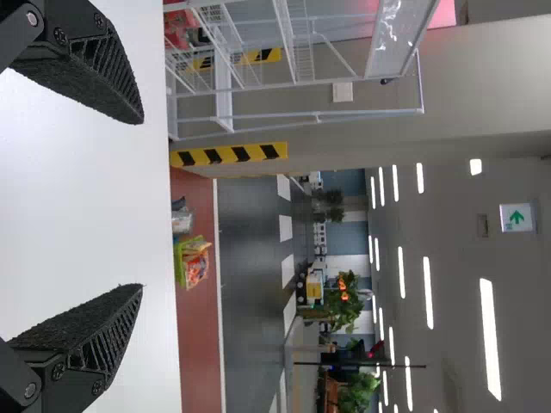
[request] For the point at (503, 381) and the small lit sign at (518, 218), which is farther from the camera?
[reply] The point at (503, 381)
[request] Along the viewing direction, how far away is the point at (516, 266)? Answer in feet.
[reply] 10.2 feet
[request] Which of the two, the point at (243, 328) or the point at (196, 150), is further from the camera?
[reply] The point at (243, 328)
